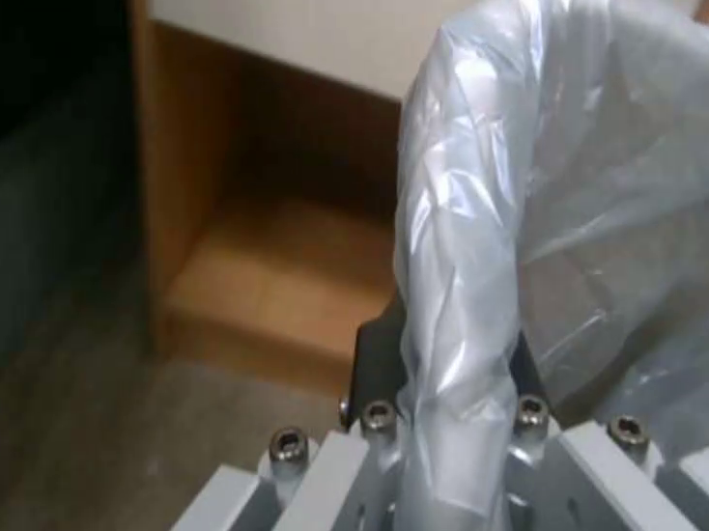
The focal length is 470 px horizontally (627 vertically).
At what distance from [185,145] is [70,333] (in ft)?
0.664

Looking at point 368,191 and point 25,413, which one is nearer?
point 25,413

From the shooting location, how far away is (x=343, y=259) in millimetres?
581

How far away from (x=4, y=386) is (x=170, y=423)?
151mm

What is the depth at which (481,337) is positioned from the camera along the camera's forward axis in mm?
100

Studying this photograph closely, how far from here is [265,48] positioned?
35.0 cm

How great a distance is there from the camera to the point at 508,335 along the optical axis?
0.336ft

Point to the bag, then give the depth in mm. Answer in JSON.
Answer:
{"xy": [458, 305], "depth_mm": 102}

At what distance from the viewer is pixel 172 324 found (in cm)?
49.9

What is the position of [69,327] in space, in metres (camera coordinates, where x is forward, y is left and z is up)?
(0.518, 0.299, -0.049)

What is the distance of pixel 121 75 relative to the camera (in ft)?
1.888

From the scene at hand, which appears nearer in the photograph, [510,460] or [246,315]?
[510,460]

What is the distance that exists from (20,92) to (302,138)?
0.342 m

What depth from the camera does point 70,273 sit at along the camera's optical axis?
21.97 inches

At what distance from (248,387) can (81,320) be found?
0.186 m

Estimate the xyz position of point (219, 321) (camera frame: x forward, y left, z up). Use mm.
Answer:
(490, 135, -43)

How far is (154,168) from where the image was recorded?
41.4cm

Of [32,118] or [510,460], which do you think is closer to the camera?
[510,460]
